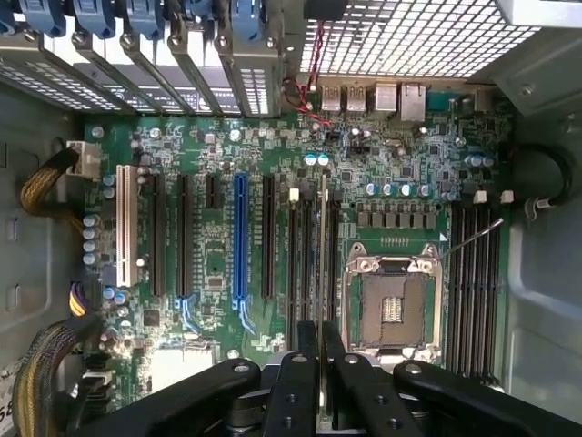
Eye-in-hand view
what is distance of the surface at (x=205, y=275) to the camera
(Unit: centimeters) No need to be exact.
Estimated at 27 cm.
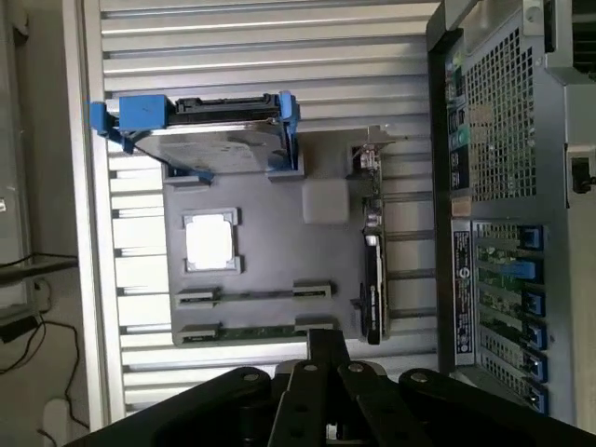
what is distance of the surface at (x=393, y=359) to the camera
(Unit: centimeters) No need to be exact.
Estimated at 37 cm.
